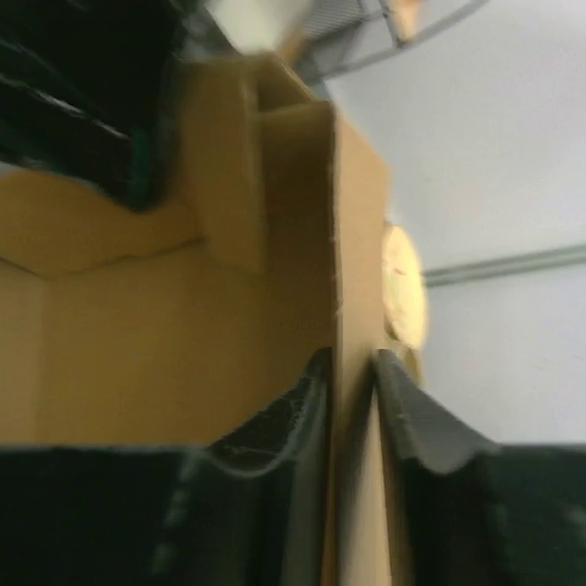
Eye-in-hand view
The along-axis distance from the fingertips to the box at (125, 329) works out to 4 cm.
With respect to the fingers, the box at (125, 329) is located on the left.
